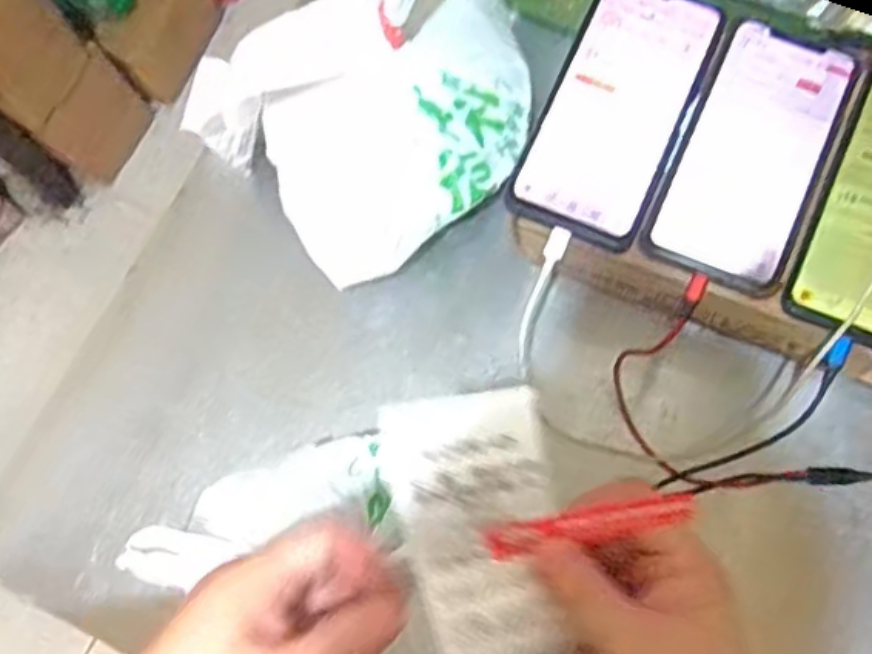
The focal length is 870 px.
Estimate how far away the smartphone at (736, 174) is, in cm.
49.0
